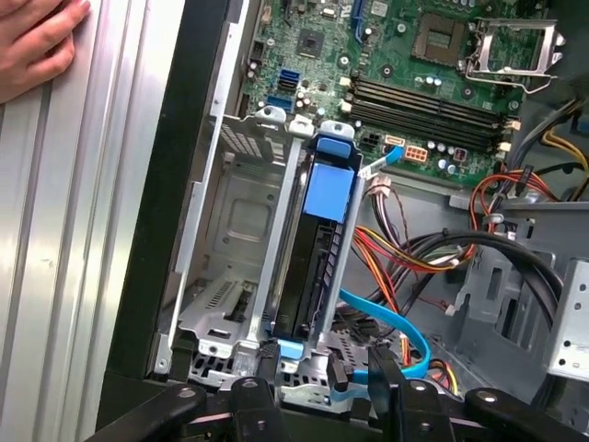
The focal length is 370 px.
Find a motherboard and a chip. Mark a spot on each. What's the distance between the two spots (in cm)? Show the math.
Motherboard: pixel (375, 64), depth ≈ 32.2 cm
Chip: pixel (440, 34), depth ≈ 32.1 cm
Gap in the image plane ≈ 6.4 cm
Depth gap = 32.2 - 32.1 = 0.1 cm
Distance = √(gap in the image plane² + depth gap²) = √(6.4² + 0.1²) = 6.4 cm
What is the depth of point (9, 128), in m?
0.336
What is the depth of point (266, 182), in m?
0.340
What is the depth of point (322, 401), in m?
0.180
